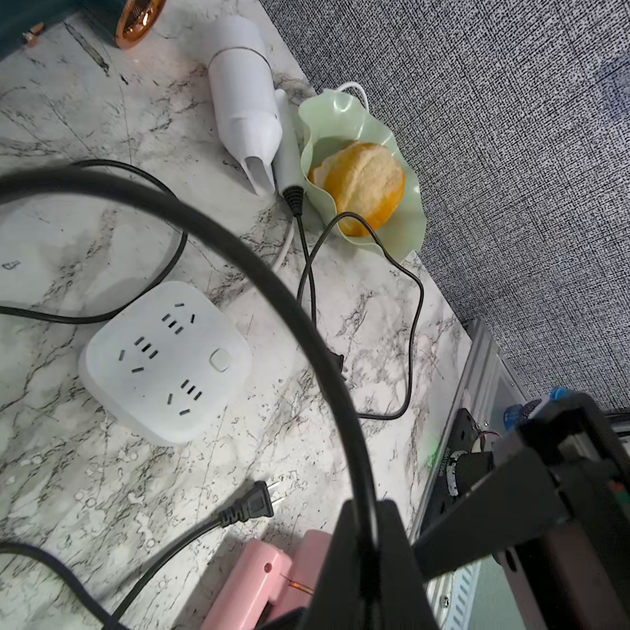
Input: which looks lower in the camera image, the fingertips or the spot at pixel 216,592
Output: the spot at pixel 216,592
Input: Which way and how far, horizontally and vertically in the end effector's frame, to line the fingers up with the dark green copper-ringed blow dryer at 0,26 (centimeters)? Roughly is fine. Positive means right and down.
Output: -24, -14
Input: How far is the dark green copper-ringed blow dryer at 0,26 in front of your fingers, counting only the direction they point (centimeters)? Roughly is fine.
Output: 24
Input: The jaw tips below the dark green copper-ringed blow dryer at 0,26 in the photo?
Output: yes
